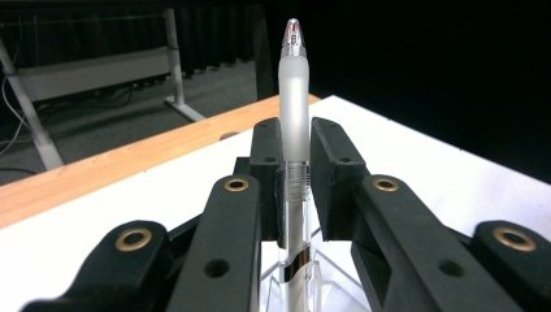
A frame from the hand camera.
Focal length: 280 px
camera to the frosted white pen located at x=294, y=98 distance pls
95 mm
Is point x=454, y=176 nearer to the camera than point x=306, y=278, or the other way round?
point x=306, y=278
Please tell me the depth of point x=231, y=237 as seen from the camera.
57 mm
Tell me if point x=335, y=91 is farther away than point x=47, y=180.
yes
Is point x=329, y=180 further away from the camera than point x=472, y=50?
no
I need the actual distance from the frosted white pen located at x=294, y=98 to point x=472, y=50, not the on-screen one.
780 mm
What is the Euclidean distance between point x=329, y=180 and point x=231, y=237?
35 mm
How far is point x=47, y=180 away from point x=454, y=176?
537 mm
